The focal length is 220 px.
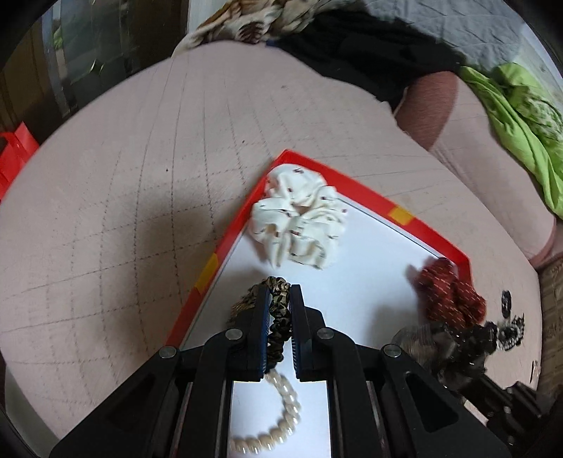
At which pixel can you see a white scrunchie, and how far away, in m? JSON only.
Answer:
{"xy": [299, 226], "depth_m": 0.129}

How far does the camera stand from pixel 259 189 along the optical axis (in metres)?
0.16

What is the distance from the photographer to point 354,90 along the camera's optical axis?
1.203ft

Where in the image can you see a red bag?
[14,155]

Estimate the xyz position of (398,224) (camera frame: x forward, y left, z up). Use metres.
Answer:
(0.208, -0.126, 0.013)

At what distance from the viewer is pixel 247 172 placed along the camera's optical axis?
0.20 meters

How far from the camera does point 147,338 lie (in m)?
0.12

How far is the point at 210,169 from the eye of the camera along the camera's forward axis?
0.20m

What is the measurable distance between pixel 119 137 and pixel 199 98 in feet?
0.42

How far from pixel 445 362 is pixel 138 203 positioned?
0.27m

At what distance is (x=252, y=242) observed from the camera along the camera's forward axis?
0.521 ft

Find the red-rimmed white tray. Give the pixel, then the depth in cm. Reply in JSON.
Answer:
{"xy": [373, 282], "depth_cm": 17.5}

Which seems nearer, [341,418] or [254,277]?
[341,418]

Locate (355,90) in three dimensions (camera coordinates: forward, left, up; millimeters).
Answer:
(368, -162, 314)

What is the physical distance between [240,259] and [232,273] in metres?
0.01

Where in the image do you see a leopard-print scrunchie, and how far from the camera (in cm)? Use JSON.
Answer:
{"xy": [276, 310], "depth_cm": 11.4}

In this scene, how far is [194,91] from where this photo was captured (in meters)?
0.26

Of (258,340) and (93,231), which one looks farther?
(93,231)

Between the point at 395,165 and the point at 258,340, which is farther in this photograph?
the point at 395,165

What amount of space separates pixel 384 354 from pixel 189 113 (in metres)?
0.31

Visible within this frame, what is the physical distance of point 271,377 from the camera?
0.390 feet
